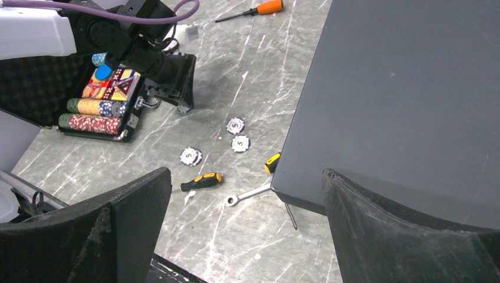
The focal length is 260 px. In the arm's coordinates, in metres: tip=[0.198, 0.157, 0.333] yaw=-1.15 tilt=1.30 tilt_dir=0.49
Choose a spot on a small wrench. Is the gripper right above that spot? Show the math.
Small wrench: pixel (232, 200)
Spot straight below the gripper: (299, 226)
Offset right in the image ≈ -0.124 m
Offset up in the image ≈ 0.051 m
Image right, in the arm's axes = (cos(yaw), sin(yaw)) = (cos(-1.15), sin(-1.15)) = (0.408, -0.913)
Image up, in the arm's axes = (-sin(yaw), cos(yaw)) = (0.913, 0.408)
Move = offset right × image right + offset up × image up = -0.124 × (0.408, -0.913) + 0.051 × (0.913, 0.408) = (-0.004, 0.134) m
New position = tip + move = (0.198, 0.157) + (-0.004, 0.134) = (0.194, 0.291) m
Length of the move = √((-0.004)² + 0.134²) = 0.134 m
Lined up (within 0.02 m)? 0.134 ≥ 0.02, so no
